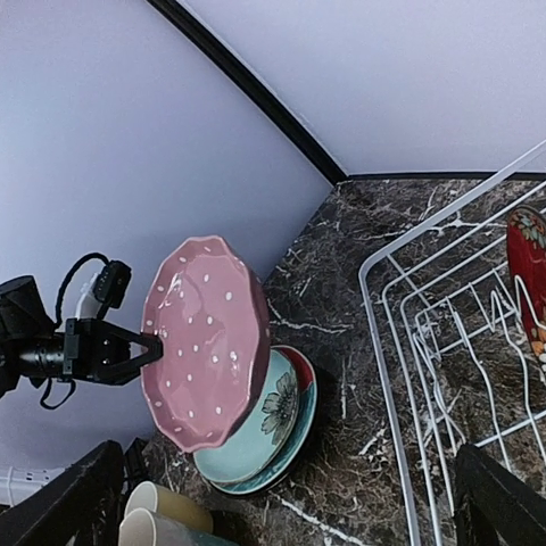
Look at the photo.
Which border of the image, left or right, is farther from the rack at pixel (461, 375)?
left

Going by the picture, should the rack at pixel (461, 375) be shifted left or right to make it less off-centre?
left

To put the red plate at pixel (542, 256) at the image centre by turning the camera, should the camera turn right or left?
right

